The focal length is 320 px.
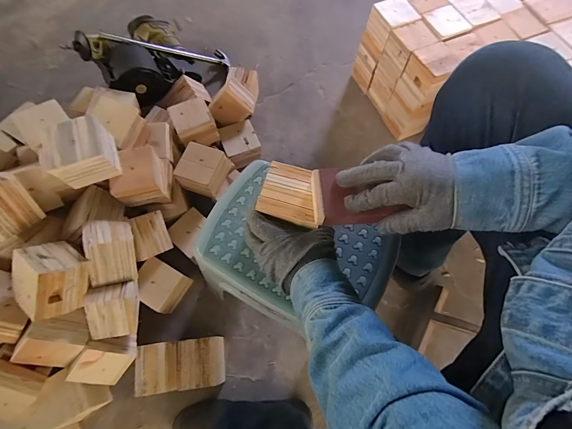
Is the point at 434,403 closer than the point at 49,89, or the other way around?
the point at 434,403

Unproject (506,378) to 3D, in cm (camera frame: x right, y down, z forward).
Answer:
(20.0, 14.9, 29.3)

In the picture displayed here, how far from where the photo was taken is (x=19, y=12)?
3.847 ft

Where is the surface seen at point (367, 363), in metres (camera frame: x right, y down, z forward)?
(0.077, 0.142, 0.308)

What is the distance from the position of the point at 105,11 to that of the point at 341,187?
129.2cm

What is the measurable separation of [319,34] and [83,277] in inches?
41.89

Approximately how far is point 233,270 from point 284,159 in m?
0.501

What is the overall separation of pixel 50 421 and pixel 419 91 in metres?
1.097

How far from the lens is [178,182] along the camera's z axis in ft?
2.591

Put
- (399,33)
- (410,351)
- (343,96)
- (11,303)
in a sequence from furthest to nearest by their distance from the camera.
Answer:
(343,96) > (399,33) > (11,303) > (410,351)

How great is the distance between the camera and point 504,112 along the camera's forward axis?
417 millimetres

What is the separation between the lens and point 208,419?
2.221ft

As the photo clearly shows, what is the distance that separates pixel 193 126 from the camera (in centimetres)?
79.2

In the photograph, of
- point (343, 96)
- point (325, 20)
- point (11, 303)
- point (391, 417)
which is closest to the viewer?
point (391, 417)

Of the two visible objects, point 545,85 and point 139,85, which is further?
point 139,85

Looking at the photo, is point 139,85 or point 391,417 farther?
point 139,85

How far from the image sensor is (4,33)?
1.122 meters

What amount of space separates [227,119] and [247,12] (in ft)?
1.773

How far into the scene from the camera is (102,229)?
0.618 m

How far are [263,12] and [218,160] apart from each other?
749mm

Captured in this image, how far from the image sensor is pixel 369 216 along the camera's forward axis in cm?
41.7

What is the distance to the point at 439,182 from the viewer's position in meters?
0.362

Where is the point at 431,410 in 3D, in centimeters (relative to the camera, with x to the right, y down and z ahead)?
(11.5, 15.5, 25.5)
